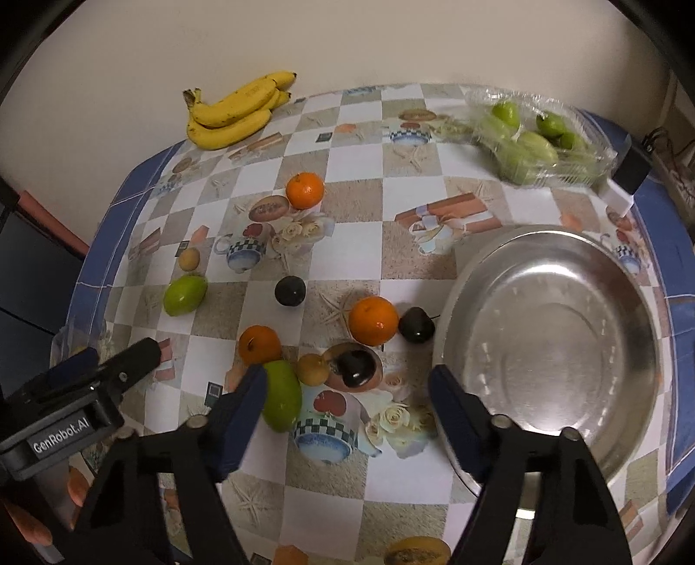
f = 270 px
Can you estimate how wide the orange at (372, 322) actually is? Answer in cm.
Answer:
3.6 cm
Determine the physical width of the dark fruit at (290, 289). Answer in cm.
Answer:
2.7 cm
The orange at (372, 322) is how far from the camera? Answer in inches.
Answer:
7.3 in
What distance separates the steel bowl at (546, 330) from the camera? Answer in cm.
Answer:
17.7 cm
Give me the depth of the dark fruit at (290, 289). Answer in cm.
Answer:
22.2 cm
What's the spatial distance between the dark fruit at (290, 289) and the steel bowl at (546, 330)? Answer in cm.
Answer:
22.3 cm
